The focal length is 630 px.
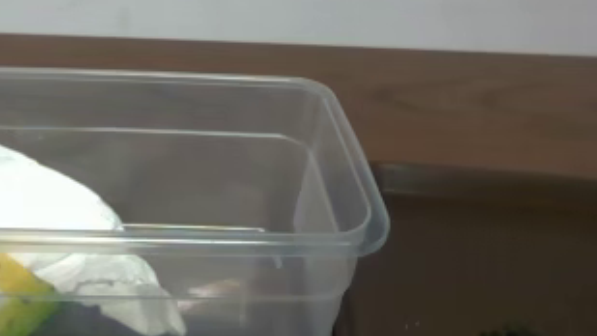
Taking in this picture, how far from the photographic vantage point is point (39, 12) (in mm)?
568

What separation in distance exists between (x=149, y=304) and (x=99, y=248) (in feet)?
0.15

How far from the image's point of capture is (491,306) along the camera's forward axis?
0.36 m

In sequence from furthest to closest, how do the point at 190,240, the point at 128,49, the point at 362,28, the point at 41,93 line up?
the point at 362,28 > the point at 128,49 > the point at 41,93 > the point at 190,240

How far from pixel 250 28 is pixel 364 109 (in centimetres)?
15.2

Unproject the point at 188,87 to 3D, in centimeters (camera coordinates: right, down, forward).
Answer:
(-5.8, -4.2, 32.4)

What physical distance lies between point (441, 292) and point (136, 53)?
352 millimetres

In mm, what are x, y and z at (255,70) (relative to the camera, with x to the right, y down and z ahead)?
(-40, -89, 569)

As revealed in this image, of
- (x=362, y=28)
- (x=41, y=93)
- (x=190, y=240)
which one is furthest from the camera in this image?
(x=362, y=28)

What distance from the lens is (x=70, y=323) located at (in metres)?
0.25

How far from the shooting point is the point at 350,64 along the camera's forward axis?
1.964ft

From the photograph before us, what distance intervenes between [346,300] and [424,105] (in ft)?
0.82

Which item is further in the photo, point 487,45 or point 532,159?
point 487,45

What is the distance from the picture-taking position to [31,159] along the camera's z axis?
32.6 cm

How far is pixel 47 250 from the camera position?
8.30 inches

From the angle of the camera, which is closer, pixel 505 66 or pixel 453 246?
pixel 453 246

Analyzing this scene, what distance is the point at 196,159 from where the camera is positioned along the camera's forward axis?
34.9 cm

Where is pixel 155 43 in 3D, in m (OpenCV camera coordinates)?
(-0.139, -0.121, 0.593)

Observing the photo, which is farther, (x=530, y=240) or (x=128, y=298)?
(x=530, y=240)

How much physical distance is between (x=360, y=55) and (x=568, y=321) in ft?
1.09

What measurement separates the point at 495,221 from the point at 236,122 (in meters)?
0.18

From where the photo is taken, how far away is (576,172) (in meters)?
0.49

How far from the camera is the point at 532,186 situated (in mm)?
449
